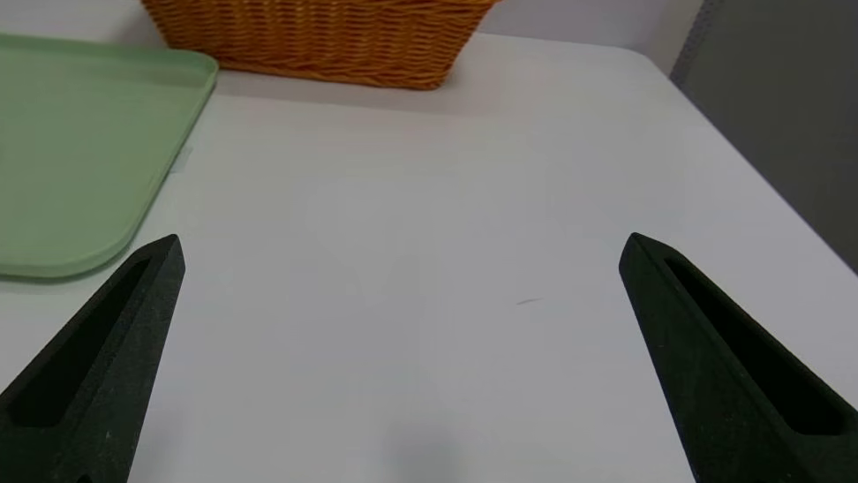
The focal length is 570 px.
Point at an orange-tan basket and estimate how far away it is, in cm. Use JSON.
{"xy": [297, 18], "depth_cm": 41.7}
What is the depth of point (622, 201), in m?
0.365
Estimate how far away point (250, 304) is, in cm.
26.8
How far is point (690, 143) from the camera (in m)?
0.435
